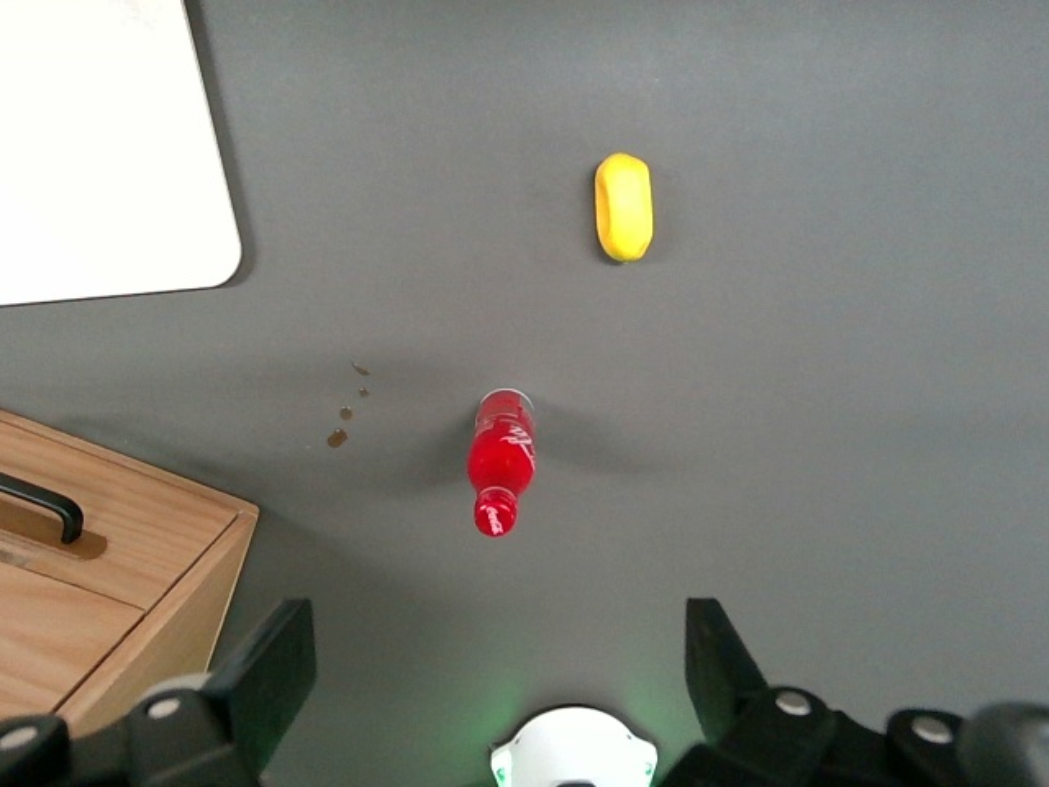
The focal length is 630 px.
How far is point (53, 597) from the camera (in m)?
0.43
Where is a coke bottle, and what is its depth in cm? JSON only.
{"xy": [500, 466], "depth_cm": 45.3}
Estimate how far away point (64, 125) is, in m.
0.50
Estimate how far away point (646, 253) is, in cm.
53.9
